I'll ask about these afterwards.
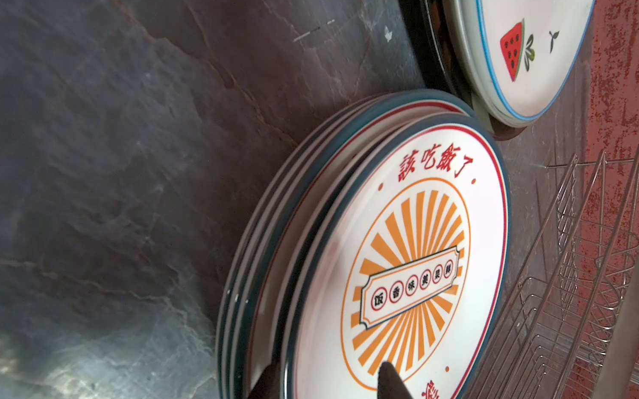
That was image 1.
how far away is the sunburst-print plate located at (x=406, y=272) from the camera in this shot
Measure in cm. approximately 14.8 cm
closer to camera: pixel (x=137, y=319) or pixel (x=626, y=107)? pixel (x=137, y=319)
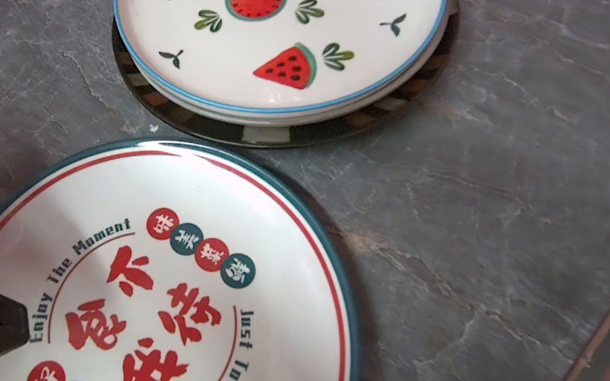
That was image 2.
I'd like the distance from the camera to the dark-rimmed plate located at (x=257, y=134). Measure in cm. approximately 25.2 cm
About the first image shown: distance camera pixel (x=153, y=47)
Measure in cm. approximately 9.7 cm
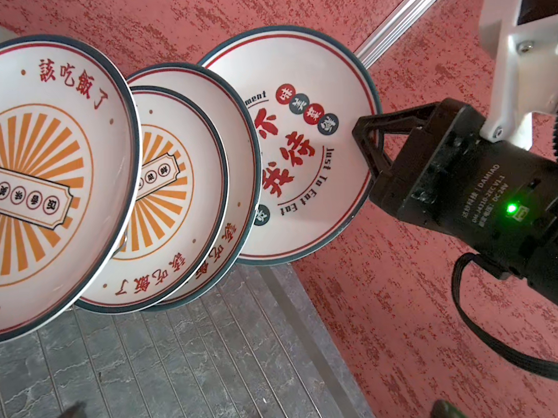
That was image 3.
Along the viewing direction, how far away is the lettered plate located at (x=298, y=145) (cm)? approximately 30.8 cm
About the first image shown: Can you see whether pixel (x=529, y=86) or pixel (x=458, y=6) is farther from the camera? pixel (x=529, y=86)
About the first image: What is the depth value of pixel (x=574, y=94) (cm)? approximately 37.5 cm
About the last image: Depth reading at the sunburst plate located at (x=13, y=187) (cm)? approximately 20.5 cm
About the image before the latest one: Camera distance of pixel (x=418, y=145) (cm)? approximately 28.9 cm
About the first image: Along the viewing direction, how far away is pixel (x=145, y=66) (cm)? approximately 9.6 cm
